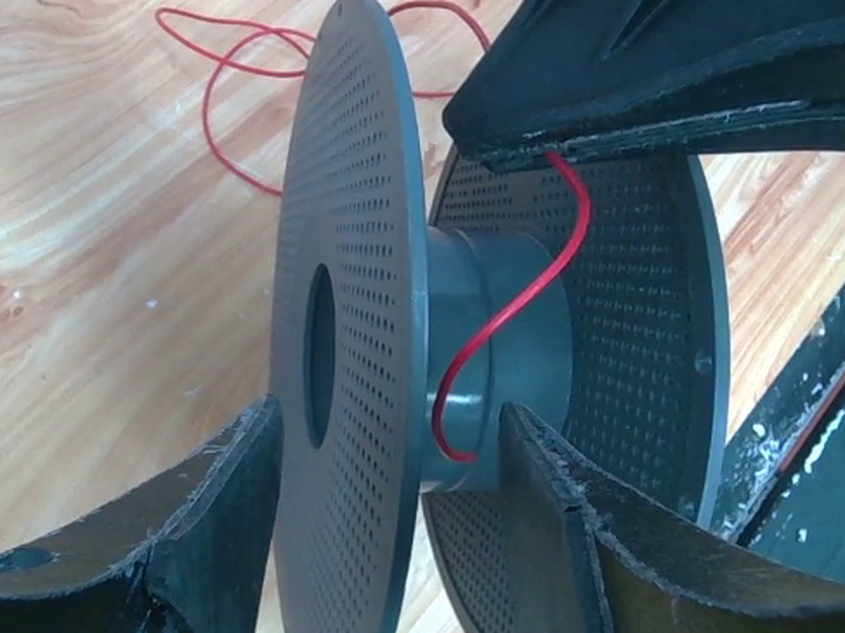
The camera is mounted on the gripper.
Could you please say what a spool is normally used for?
Winding and storing wire or filament.

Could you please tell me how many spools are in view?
There is one spool in view.

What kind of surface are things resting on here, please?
A light wood-grain surface.

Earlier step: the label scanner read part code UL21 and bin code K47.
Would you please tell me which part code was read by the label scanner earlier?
The part code read earlier was UL21.

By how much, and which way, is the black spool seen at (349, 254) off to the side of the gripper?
left 9 millimetres

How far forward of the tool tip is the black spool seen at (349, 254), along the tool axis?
about 39 millimetres

